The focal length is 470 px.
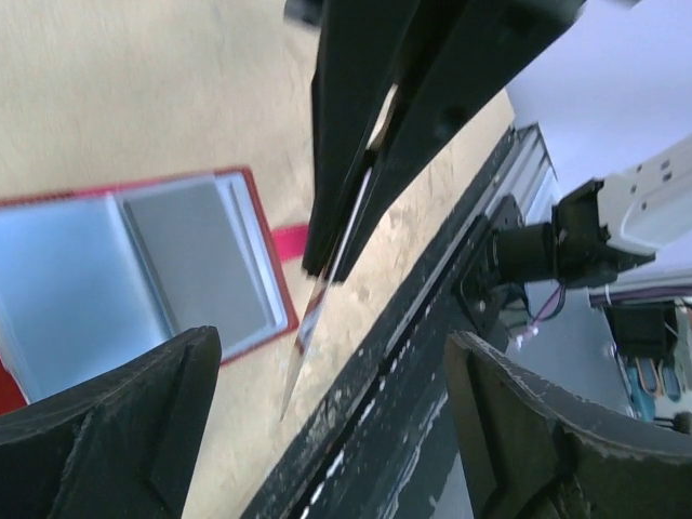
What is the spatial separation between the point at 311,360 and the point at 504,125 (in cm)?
46.4

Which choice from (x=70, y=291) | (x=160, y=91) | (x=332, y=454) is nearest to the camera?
(x=70, y=291)

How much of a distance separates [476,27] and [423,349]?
31.8cm

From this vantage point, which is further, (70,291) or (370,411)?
(370,411)

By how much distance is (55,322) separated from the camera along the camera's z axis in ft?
0.622

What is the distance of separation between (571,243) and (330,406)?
0.884 feet

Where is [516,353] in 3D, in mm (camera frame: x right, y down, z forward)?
(192, 105, 521)

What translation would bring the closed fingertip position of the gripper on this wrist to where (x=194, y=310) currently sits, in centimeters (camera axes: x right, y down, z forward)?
(-7.1, 0.1, 8.7)

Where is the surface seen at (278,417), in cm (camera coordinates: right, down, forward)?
(-4.0, 9.4, 27.7)

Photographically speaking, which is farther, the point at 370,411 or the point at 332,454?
the point at 370,411

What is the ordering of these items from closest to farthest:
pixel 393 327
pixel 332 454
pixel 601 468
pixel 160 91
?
pixel 601 468 → pixel 160 91 → pixel 332 454 → pixel 393 327

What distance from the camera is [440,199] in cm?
46.1

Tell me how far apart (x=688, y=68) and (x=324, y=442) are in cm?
62.5

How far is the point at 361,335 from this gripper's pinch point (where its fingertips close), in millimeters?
199

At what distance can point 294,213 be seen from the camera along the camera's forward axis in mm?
312

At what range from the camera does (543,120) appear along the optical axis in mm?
698

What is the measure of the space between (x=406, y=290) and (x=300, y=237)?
126 mm

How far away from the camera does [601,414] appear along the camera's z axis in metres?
0.079

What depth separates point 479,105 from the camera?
122mm

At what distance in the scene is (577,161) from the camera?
2.309 ft

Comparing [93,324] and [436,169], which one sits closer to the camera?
[93,324]

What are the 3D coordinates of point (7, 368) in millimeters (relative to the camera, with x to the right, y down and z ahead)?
(-127, 41, 175)

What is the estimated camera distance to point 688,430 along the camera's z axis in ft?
6.785

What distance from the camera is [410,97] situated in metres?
0.121

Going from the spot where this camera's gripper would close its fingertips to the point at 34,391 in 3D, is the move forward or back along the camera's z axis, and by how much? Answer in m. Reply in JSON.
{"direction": "forward", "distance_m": 0.031}

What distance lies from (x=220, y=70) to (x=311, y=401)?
0.698 feet

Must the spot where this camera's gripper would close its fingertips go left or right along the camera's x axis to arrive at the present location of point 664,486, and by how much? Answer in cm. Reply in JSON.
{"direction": "right", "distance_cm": 3.7}
